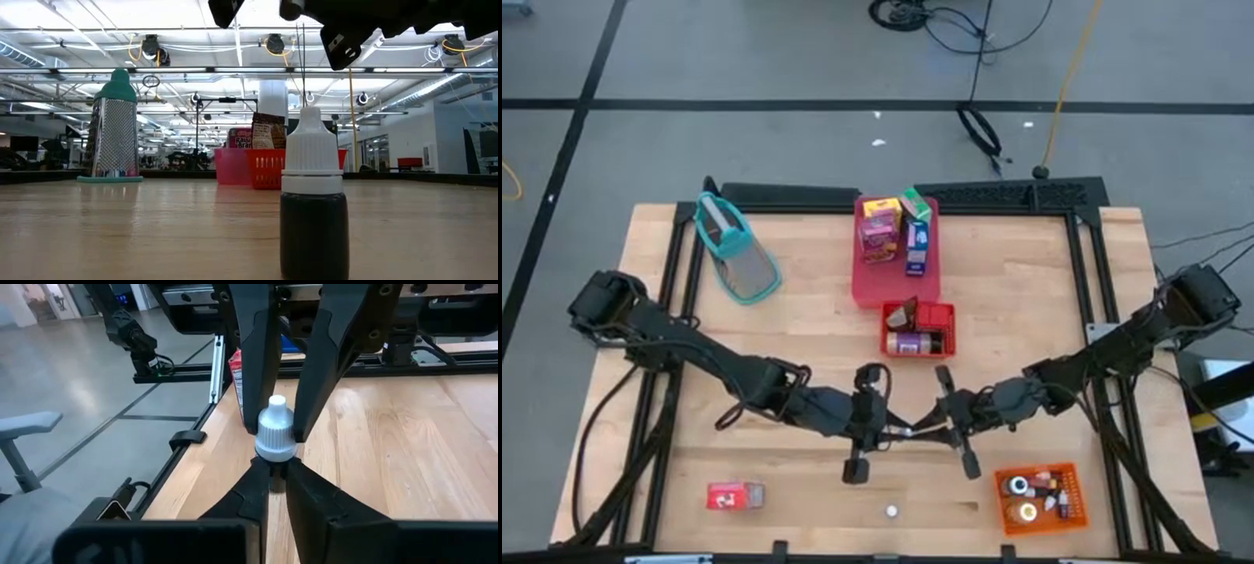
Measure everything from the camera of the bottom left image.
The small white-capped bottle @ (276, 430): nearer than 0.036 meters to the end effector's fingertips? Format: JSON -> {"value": true}
